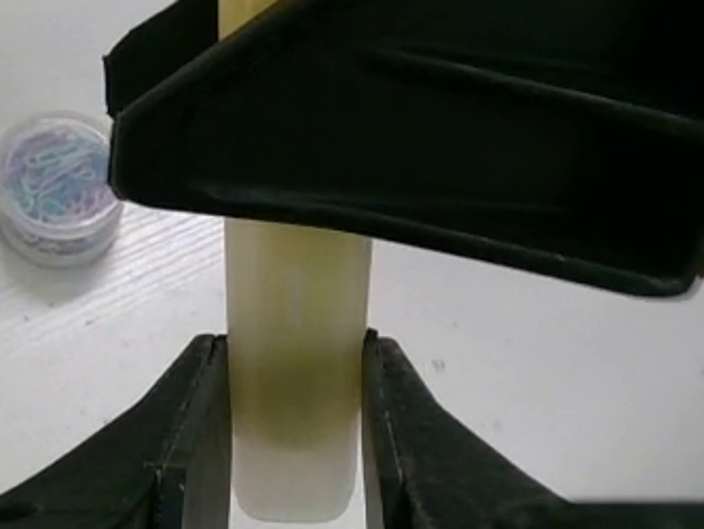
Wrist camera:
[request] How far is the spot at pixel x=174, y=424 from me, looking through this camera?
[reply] 99 millimetres.
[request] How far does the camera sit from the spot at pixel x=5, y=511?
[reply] 72 millimetres.
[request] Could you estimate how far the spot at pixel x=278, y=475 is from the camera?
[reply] 146 millimetres.
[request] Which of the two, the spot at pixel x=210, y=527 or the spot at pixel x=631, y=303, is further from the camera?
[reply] The spot at pixel x=631, y=303.
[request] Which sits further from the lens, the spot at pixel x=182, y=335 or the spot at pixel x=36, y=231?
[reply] The spot at pixel x=182, y=335.
